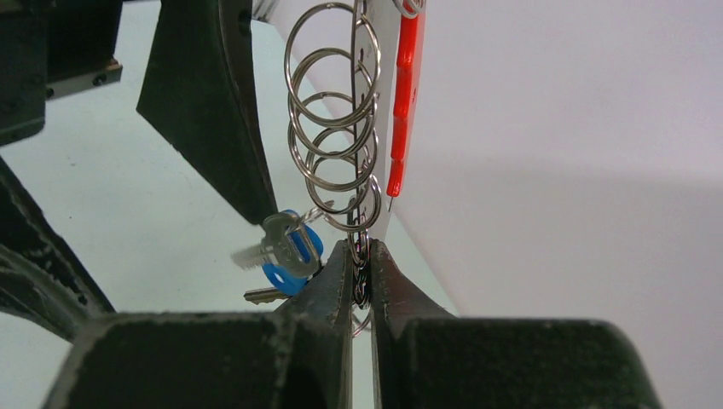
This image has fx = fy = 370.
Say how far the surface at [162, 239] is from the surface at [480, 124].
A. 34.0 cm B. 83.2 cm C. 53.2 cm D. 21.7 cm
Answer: C
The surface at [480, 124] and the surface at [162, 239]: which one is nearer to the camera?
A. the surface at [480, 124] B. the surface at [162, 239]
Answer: B
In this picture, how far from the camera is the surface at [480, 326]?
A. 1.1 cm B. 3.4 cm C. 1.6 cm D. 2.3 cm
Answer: B
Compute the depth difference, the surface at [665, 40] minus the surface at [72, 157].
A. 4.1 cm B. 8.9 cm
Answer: B
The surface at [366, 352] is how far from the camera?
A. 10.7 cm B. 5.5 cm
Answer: A
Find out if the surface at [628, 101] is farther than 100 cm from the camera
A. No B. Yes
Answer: A
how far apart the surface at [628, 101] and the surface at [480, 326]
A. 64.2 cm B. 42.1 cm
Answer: A
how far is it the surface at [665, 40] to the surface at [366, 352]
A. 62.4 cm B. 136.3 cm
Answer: A
